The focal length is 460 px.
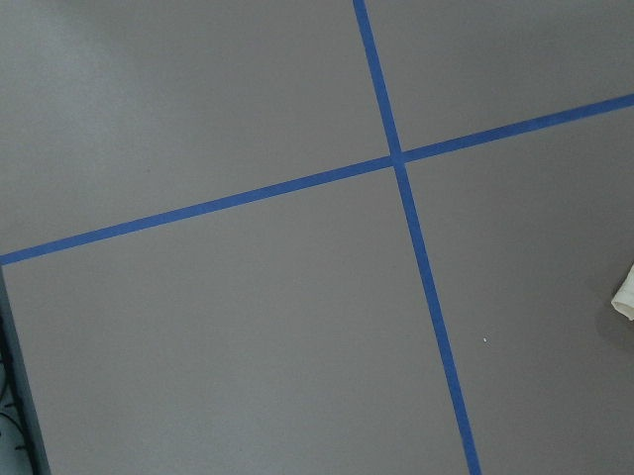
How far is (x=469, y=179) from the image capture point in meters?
0.410

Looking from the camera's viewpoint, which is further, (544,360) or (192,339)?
(192,339)

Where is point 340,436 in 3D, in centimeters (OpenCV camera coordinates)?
(2.1, 18.2, 42.3)

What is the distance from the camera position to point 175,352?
43.9 centimetres

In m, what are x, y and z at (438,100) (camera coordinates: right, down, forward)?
(0.109, -0.125, 0.412)

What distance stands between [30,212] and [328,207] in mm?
296

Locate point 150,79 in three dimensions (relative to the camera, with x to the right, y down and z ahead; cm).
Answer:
(-16.0, -15.4, 44.1)

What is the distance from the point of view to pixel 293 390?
427 mm

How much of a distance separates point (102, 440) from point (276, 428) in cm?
17.4

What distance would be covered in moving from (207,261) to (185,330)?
0.069 meters

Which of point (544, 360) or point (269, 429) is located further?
point (269, 429)

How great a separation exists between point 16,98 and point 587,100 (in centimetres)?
53.8

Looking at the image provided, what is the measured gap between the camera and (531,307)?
40.4 centimetres

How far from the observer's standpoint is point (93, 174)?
44.7cm

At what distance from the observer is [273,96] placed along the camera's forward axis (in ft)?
1.405

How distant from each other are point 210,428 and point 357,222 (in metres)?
0.240

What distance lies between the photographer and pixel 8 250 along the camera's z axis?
0.457m

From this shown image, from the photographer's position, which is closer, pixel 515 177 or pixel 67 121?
pixel 515 177

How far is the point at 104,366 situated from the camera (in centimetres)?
44.7

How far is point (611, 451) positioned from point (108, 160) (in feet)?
1.738

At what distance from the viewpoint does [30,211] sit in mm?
454
